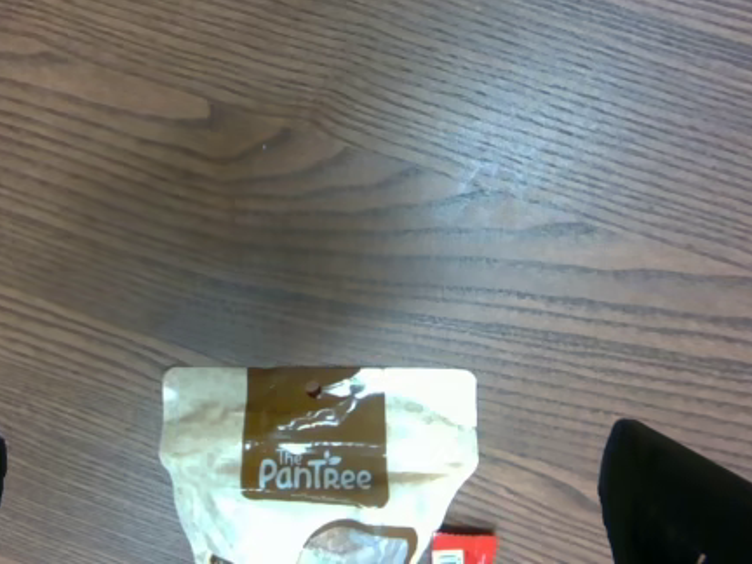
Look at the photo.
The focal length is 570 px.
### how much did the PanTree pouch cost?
Can't tell from the photo.

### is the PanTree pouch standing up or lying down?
It's lying flat on the wood-grain surface.

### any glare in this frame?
Yes, there's a soft reflection on the wood surface at the upper right and some shine on the pouch.

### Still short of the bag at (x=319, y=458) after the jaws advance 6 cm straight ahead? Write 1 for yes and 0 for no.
1

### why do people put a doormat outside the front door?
So people can wipe dirt and water off their shoes before going in.

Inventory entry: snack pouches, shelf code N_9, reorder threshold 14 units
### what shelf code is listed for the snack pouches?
N_9

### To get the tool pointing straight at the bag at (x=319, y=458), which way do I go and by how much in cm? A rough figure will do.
Right 1 cm, down 14 cm

